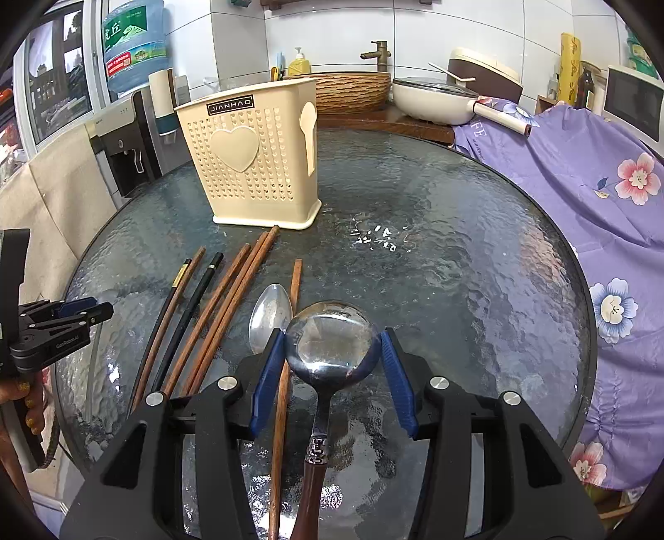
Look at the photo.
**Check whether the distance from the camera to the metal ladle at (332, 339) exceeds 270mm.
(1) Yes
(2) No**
(2) No

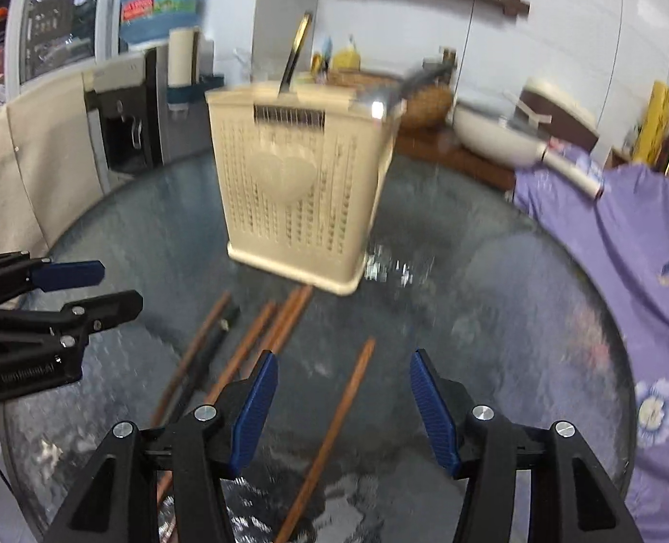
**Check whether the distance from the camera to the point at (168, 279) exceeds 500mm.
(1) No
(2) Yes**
(1) No

